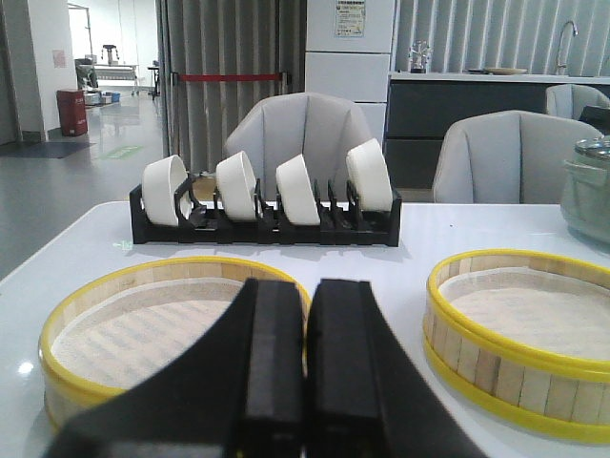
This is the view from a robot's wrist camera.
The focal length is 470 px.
The range from the camera to the point at 281,162 is 1560 millimetres.
Going straight from the point at 118,287 to the point at 301,138 covers 1157 millimetres.
The camera sees the point at 111,302 at a depth of 457 millimetres.
The point at 444,367 and the point at 286,408 sit about 378 millimetres from each other.
From the lens, the point at 444,367 is about 413 millimetres away.
As the crow flies, the point at 306,121 to the point at 111,302 is 1186 millimetres.
Depth comparison of the point at 118,287 and the point at 306,121: the farther is the point at 306,121.
The camera's distance to the point at 301,138 comes out to 1565 millimetres.
